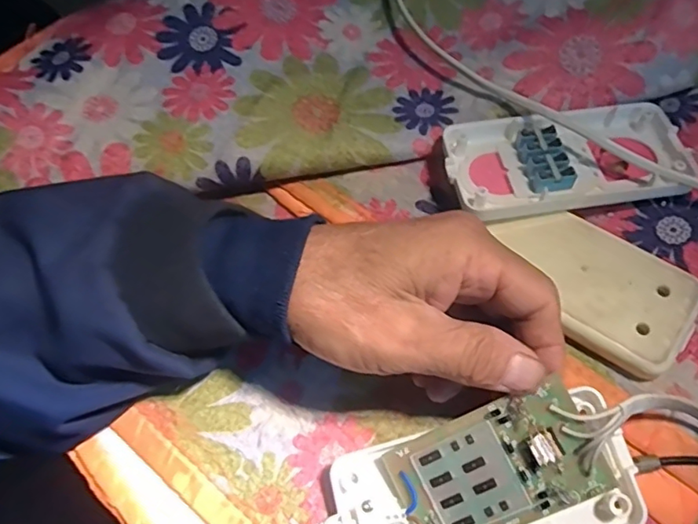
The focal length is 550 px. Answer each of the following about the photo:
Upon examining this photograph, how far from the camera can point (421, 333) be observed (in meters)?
0.202

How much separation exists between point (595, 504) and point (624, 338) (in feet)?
0.243

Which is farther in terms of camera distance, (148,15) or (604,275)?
(148,15)

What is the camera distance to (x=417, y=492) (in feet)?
0.769

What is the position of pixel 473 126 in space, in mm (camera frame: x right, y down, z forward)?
(69, -74, 299)

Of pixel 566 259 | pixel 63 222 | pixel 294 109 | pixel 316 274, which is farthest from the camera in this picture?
pixel 294 109

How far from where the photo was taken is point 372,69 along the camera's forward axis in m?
0.332

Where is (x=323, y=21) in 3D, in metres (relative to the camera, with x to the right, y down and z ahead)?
(-0.015, -0.147, 0.341)

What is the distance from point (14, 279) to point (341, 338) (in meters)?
0.144

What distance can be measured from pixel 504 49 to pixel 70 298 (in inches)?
10.19

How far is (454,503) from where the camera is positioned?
0.229 metres

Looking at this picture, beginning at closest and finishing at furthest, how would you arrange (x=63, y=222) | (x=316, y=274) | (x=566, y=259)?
(x=316, y=274) → (x=63, y=222) → (x=566, y=259)

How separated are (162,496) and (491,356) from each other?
17.2 centimetres

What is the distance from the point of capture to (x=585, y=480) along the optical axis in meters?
0.213

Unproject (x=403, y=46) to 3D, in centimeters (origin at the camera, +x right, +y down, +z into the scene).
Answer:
(3.4, -13.2, 33.8)

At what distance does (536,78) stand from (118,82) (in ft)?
0.772

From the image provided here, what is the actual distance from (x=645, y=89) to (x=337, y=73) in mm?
175

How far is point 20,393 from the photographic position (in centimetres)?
24.9

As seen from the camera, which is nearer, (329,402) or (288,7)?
(329,402)

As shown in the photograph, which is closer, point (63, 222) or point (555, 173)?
point (63, 222)

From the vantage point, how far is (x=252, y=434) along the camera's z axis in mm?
270

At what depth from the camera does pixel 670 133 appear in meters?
0.289

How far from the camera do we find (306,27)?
33.7 cm
